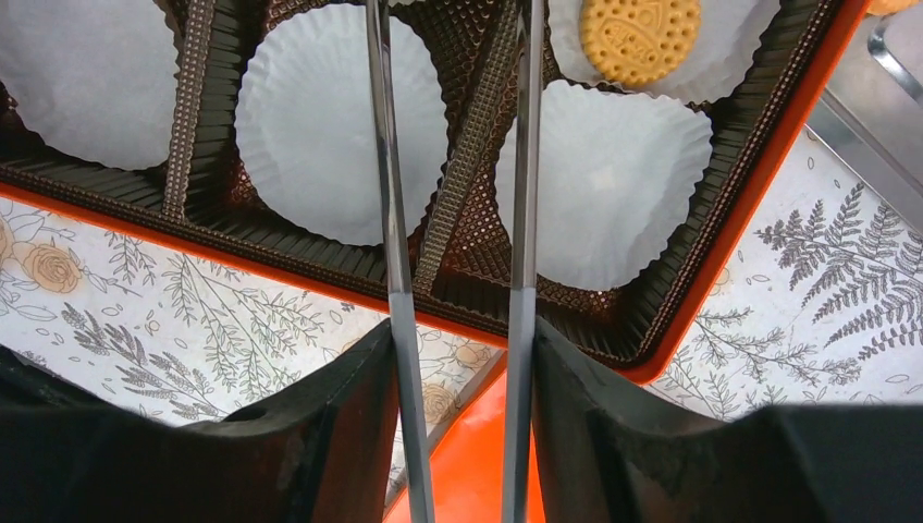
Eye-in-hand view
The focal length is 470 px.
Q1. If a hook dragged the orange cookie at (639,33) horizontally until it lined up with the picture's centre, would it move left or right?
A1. left

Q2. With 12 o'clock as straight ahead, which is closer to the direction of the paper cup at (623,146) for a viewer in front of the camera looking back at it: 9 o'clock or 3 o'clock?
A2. 9 o'clock

